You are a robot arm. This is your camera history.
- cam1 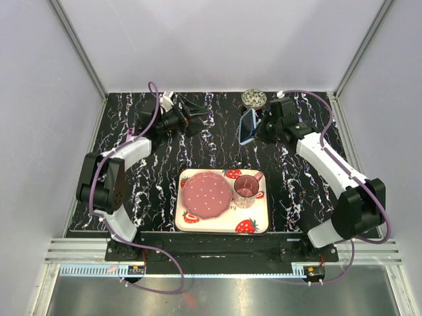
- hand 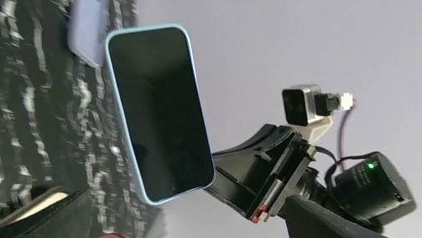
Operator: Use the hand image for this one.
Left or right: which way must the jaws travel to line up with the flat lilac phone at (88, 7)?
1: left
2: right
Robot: 1
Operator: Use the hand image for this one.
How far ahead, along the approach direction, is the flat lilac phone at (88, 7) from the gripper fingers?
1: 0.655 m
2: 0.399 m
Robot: 2
